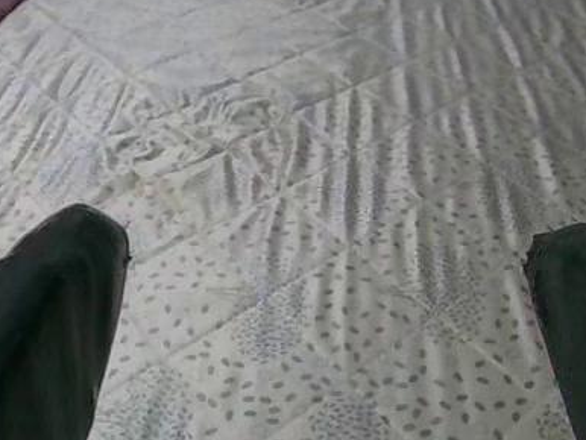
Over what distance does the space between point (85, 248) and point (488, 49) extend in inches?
32.62

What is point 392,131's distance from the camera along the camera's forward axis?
69.2 cm

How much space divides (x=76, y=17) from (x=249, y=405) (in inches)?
26.02

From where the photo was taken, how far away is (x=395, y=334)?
500 mm

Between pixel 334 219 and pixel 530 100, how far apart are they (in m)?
0.320

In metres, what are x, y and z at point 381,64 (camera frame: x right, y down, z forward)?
(0.114, -0.199, 0.789)

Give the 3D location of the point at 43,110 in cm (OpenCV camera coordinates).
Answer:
(-29.2, -12.9, 71.4)

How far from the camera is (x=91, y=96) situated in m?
0.735

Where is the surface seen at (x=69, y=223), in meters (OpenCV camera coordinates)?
(-0.032, 0.001, 0.087)

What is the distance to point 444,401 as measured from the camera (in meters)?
0.460

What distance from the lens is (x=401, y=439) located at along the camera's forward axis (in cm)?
43.9

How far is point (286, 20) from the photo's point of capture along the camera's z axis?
2.855 ft

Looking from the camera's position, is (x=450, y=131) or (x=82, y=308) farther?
(x=450, y=131)

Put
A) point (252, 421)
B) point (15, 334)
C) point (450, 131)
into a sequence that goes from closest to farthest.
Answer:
point (15, 334), point (252, 421), point (450, 131)

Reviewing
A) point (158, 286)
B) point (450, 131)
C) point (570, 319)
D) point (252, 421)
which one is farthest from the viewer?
point (450, 131)

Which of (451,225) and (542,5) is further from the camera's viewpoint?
(542,5)

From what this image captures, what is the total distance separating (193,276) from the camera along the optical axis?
1.772 feet

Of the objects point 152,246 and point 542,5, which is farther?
point 542,5

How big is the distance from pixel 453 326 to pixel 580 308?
43.4 cm

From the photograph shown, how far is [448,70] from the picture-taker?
78.5cm

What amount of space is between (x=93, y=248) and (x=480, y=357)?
1.477 feet

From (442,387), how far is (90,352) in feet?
1.387

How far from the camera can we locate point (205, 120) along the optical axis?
70.2 centimetres
